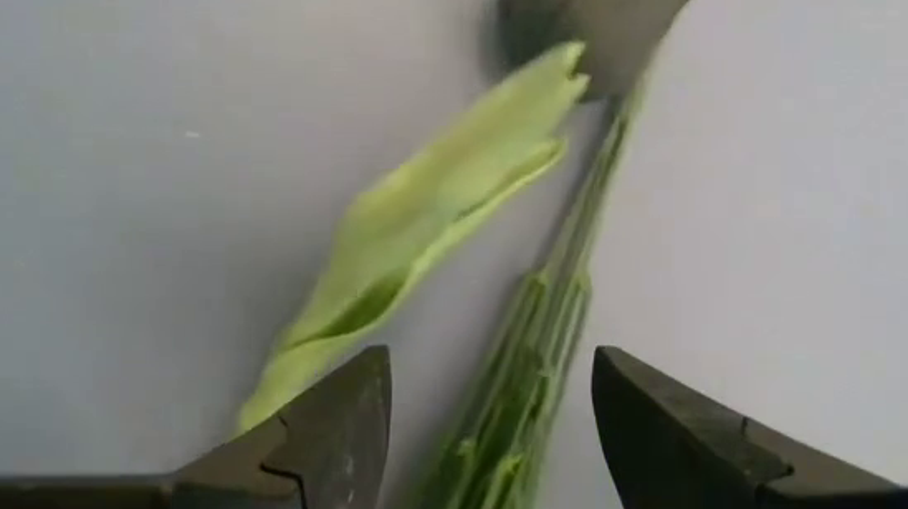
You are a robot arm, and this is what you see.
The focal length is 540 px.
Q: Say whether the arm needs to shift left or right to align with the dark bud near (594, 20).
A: Right.
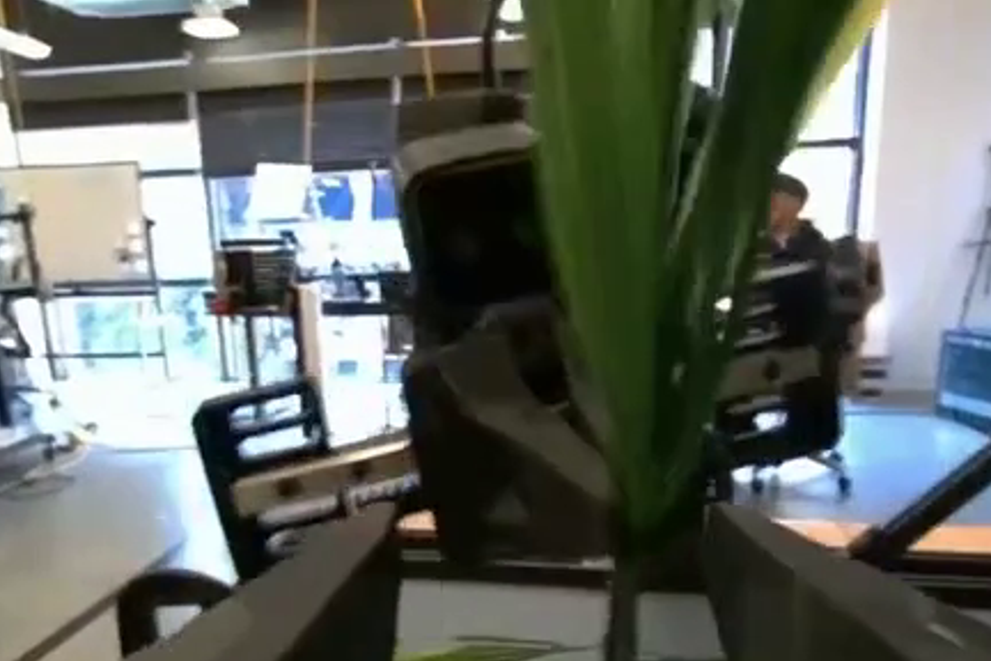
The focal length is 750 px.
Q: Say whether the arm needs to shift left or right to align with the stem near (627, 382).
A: Right.
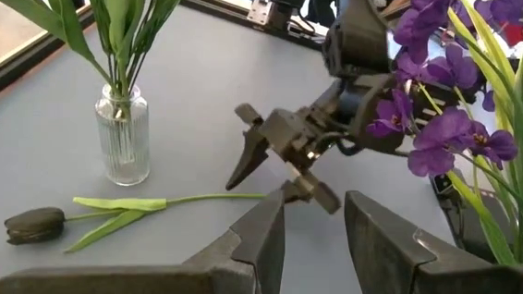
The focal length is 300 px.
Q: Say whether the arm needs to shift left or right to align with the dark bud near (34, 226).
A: Left.
